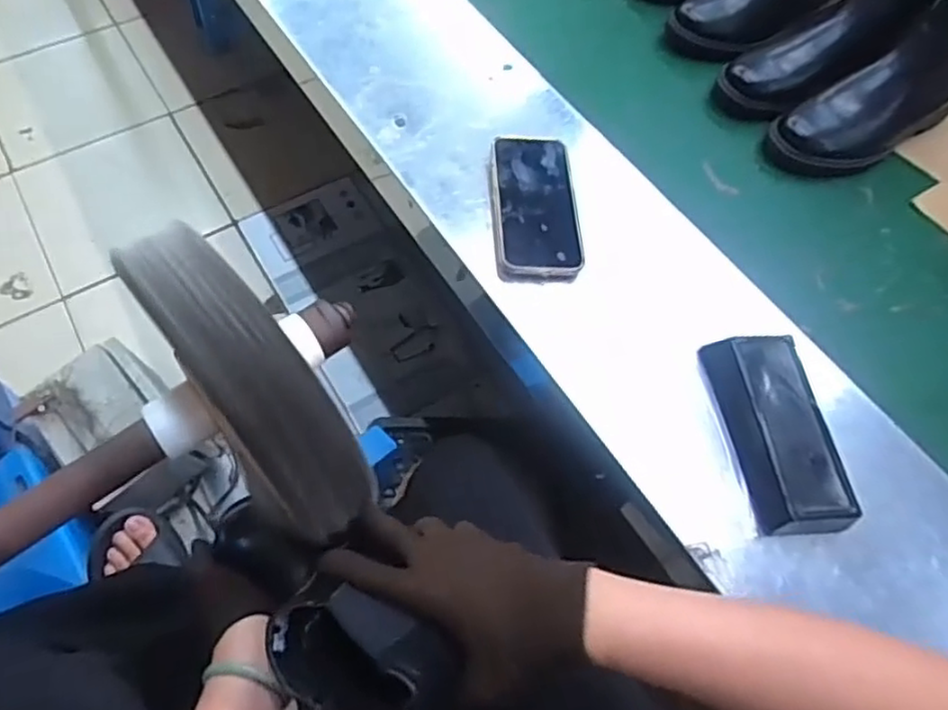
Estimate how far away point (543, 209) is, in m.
0.671
